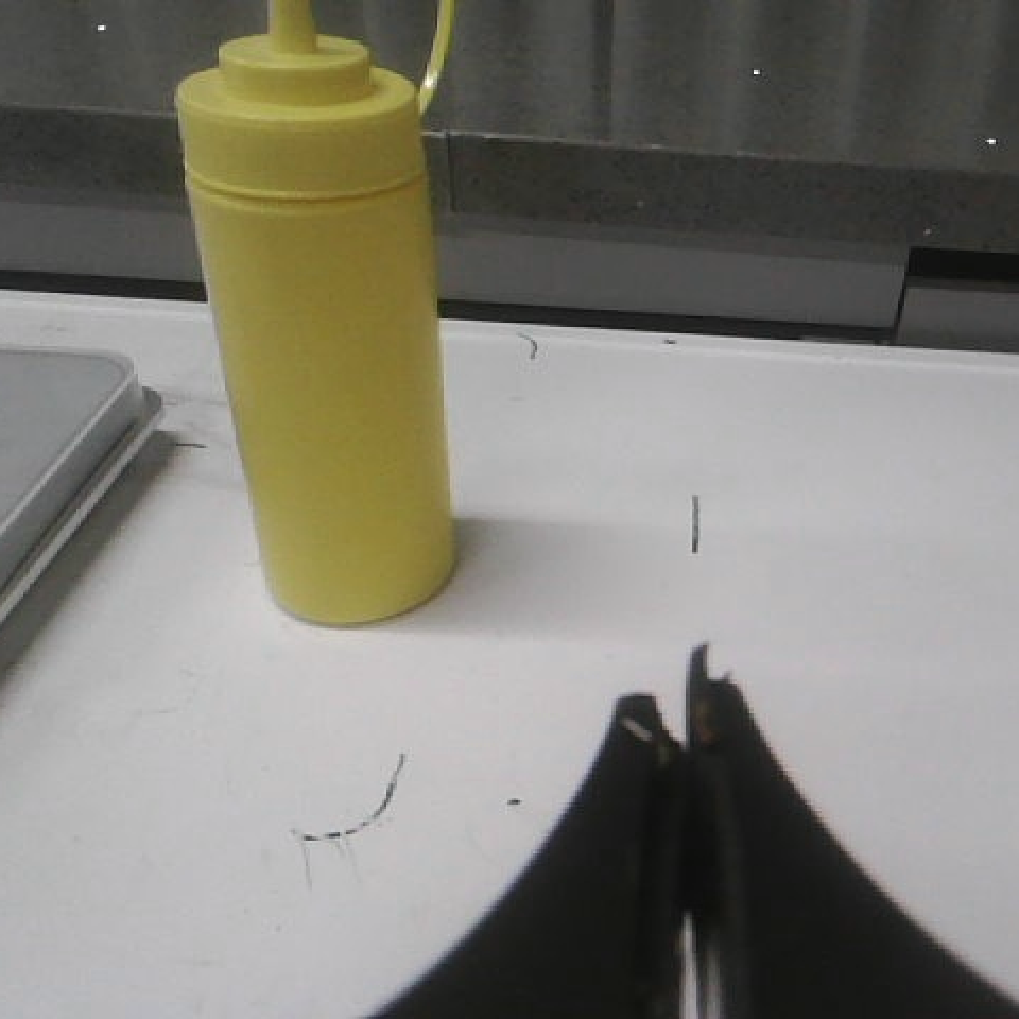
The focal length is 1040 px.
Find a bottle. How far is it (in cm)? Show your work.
Position in the image: (325, 342)
Opposite edges: (214, 313), (437, 312)
Size in the image = sqrt((437 - 214)^2 + (313 - 312)^2) = 223 px
Real size: about 5.9 cm
Distance = focal length * real size / size in the image = 1040 * 5.9 / 223 = 27.5 cm
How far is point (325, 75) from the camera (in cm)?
26.2
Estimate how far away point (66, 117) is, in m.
0.48
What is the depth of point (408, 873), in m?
0.27
